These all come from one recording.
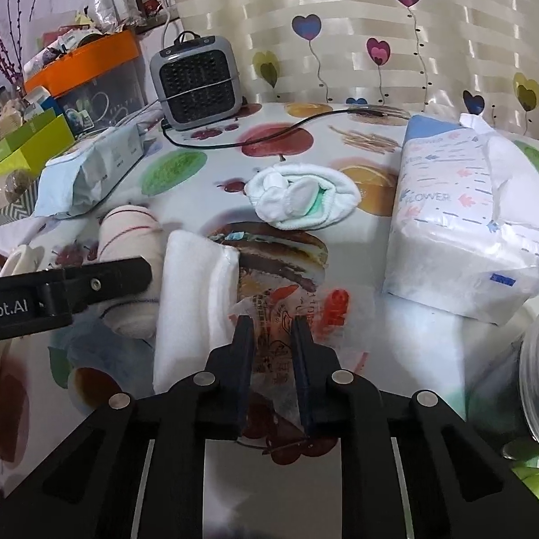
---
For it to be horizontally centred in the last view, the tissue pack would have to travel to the left.
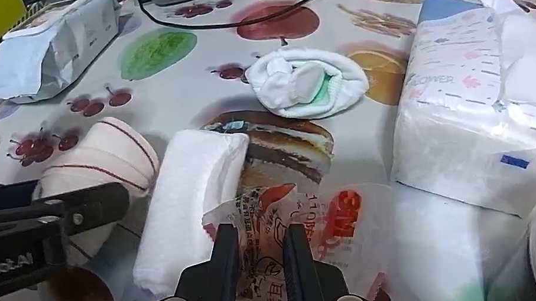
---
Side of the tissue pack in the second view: left.
